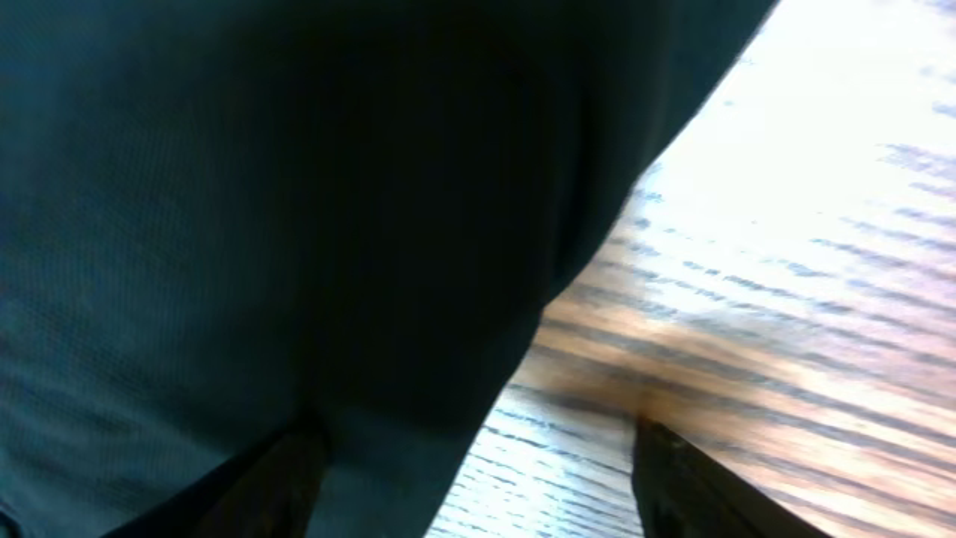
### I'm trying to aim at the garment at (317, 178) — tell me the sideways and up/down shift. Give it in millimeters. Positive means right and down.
(-29, -48)

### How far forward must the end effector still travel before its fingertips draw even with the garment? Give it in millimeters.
17

